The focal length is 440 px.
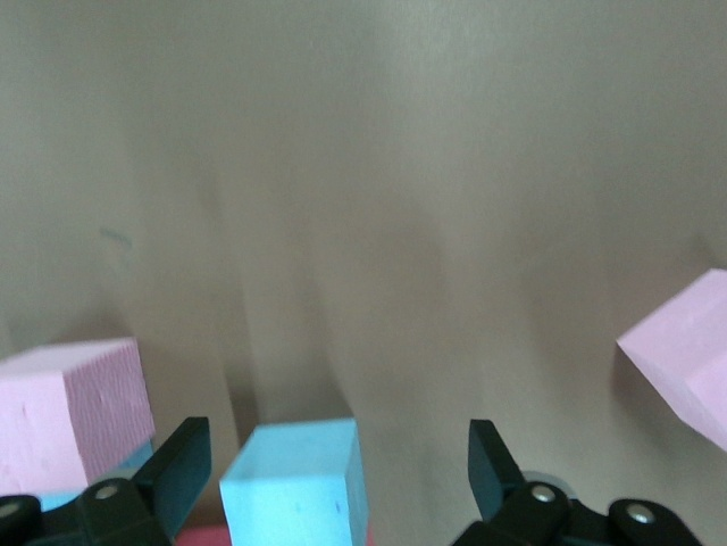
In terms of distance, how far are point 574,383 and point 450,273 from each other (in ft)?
0.307

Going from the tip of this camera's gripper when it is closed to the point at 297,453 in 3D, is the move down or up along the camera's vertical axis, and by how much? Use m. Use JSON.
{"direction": "down", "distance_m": 0.027}

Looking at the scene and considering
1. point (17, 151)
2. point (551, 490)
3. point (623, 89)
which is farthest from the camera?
point (17, 151)

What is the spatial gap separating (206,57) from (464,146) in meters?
0.146

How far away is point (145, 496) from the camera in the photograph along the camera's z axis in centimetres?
11.2

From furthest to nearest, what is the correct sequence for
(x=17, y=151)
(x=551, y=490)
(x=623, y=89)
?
(x=17, y=151)
(x=623, y=89)
(x=551, y=490)

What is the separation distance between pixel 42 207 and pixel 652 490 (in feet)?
1.274

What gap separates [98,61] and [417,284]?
21.4 cm

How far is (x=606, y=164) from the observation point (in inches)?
9.05

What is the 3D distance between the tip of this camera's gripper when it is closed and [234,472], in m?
0.076

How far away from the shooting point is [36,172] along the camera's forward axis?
0.250 metres

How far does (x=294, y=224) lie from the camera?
0.801 feet

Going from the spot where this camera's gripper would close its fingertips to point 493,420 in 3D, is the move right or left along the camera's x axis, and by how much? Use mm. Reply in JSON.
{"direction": "right", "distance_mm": 83}

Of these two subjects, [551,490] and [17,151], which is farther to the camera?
[17,151]

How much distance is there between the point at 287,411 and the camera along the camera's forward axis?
0.257 metres

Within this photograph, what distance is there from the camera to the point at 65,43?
9.41 inches

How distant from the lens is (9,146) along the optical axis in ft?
0.816

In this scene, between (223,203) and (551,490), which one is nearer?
(551,490)

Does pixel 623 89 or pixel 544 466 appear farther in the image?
pixel 544 466

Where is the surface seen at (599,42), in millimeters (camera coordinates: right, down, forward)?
(118, -120, 222)

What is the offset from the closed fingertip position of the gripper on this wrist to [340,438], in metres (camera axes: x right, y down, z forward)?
(-0.004, 0.024, 0.072)

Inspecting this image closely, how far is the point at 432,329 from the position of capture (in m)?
0.246

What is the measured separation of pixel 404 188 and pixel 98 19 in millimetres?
189

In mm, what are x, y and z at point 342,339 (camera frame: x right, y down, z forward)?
(-14, 35, 250)

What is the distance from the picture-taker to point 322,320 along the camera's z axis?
9.82 inches

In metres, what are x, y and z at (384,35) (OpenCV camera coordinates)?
(0.009, -0.126, 0.228)

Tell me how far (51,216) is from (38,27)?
0.334 feet
